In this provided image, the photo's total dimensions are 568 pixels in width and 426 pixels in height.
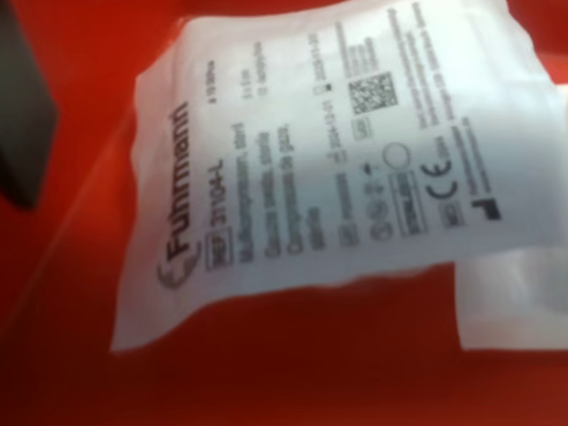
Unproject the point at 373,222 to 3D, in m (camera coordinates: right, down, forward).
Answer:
(0.014, 0.002, 0.112)

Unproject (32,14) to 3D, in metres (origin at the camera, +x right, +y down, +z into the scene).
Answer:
(-0.047, -0.037, 0.134)

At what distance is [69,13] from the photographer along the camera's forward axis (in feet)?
0.475

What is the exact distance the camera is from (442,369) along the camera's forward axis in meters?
0.126

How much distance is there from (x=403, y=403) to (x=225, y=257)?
0.041 m

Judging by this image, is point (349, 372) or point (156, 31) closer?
point (349, 372)

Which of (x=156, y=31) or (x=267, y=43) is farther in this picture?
(x=156, y=31)

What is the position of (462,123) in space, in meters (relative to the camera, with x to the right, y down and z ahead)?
(0.031, -0.015, 0.121)

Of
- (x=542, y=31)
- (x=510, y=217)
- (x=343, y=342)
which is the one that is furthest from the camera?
(x=542, y=31)

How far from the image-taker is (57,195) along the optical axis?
5.96 inches

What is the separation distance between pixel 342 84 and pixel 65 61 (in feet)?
0.190

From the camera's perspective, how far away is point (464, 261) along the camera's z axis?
0.135 m

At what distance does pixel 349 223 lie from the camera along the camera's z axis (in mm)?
113

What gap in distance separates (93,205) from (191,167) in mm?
38

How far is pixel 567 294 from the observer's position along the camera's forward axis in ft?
0.421

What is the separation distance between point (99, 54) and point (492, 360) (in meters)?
0.105

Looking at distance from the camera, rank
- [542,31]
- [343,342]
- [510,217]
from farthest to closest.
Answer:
1. [542,31]
2. [343,342]
3. [510,217]

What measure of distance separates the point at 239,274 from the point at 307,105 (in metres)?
0.037

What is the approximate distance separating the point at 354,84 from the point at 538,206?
4.1 centimetres

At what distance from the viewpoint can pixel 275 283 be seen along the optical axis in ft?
0.358

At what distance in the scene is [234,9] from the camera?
0.620ft

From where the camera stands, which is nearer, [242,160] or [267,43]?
[242,160]

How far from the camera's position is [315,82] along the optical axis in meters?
0.134
